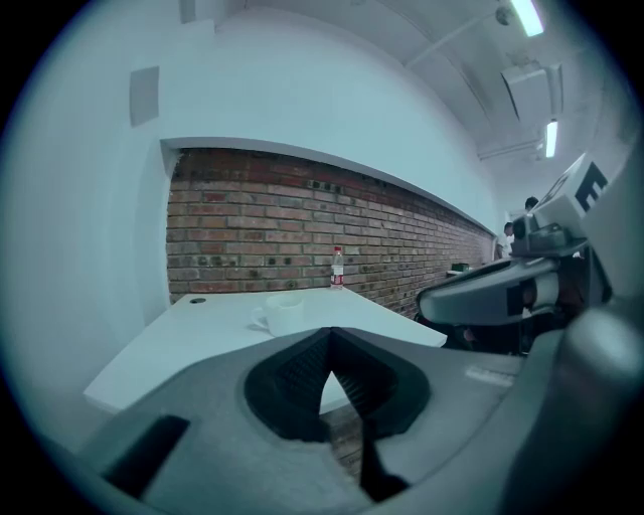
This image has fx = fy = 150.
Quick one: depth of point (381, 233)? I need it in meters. 0.957 m or so.
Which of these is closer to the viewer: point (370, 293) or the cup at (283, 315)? It's the cup at (283, 315).
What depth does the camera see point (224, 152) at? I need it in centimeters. That's 56.4 cm.
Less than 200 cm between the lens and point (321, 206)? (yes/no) Yes
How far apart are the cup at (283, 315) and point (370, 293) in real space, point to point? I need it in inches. It's about 28.9 in.
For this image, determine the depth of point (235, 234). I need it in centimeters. 62.7 cm from the camera.
